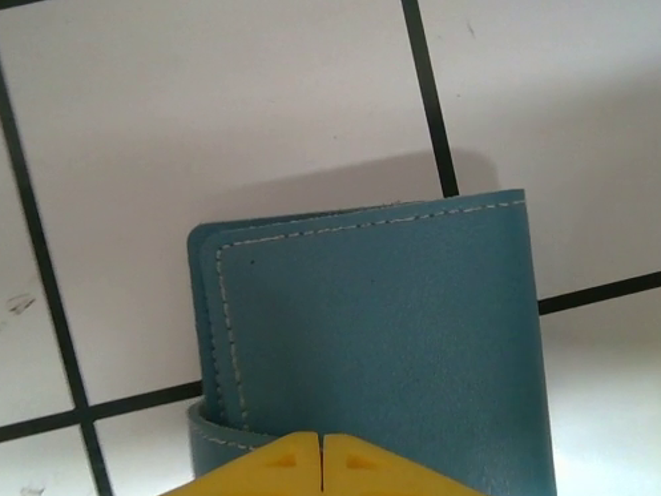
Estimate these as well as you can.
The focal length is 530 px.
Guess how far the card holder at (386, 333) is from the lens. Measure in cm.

11.0 centimeters

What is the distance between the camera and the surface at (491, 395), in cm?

11.2 centimeters

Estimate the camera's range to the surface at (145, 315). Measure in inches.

4.9 inches

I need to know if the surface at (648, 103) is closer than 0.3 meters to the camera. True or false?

true

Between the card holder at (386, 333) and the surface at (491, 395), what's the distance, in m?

0.027 meters

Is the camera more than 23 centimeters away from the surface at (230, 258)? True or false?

false

